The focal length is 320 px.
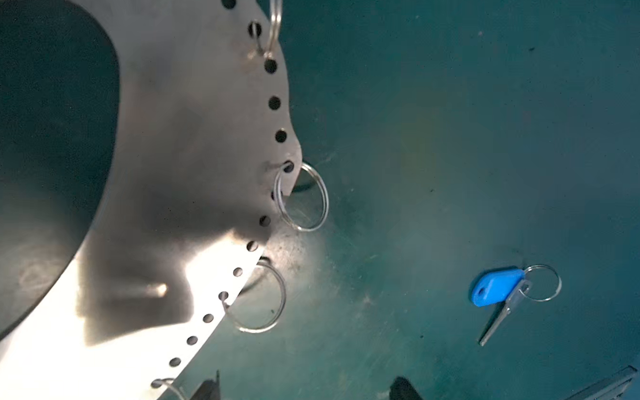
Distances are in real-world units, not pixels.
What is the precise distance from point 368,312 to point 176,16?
5.37 inches

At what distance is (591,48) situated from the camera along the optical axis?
0.558 ft

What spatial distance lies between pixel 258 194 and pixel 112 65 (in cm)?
5.2

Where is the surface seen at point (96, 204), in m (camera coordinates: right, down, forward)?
(-0.062, 0.001, 0.085)

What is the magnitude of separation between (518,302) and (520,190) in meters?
0.089

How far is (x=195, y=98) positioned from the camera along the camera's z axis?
8.9 centimetres

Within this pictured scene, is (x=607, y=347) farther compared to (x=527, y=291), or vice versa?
(x=607, y=347)

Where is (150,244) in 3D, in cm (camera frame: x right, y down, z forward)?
(-5.2, 1.3, 9.6)

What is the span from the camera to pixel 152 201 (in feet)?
0.302

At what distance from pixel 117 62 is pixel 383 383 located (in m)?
0.193

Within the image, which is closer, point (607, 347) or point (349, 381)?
point (349, 381)

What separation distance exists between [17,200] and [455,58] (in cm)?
14.8

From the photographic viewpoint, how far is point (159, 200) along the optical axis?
9.3 centimetres

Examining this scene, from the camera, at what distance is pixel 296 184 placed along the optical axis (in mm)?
114

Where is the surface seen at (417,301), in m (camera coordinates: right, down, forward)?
(0.052, 0.052, 0.175)

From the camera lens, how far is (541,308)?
0.851ft

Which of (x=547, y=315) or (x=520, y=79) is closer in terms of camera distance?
(x=520, y=79)

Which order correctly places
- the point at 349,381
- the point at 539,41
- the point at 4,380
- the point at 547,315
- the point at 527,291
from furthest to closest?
the point at 547,315
the point at 527,291
the point at 349,381
the point at 539,41
the point at 4,380

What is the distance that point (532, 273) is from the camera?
9.00 inches

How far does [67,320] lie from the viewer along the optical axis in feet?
0.297

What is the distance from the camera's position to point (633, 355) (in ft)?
1.575

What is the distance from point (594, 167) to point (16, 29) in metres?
0.283

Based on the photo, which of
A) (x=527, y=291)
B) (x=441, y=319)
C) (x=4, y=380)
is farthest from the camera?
(x=527, y=291)
